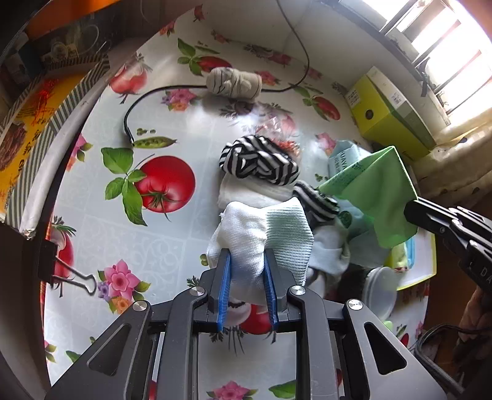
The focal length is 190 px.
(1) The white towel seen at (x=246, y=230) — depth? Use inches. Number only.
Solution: 4
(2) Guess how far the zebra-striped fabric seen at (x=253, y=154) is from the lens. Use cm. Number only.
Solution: 18
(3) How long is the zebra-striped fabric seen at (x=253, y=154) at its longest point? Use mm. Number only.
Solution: 83
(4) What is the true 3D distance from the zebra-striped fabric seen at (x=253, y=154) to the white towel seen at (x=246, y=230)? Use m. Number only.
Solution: 0.09
